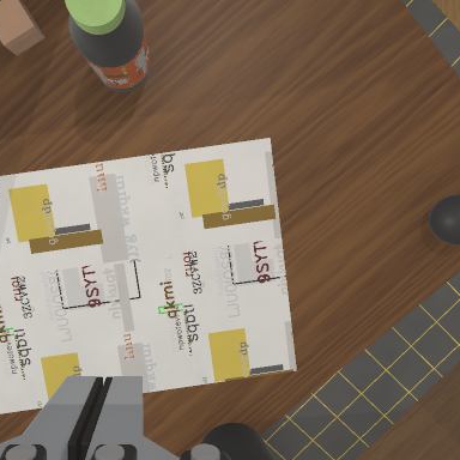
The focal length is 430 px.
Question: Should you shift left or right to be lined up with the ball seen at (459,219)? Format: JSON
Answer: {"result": "right"}

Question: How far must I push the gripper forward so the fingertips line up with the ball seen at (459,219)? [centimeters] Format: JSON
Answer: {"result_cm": 23.2}

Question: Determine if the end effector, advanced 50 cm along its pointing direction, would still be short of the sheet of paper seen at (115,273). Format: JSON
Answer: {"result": false}

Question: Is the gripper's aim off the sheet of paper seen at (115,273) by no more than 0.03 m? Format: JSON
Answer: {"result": false}

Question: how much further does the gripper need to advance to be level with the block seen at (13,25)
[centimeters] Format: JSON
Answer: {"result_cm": 23.6}

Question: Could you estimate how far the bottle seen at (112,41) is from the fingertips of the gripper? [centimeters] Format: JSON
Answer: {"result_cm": 21.1}

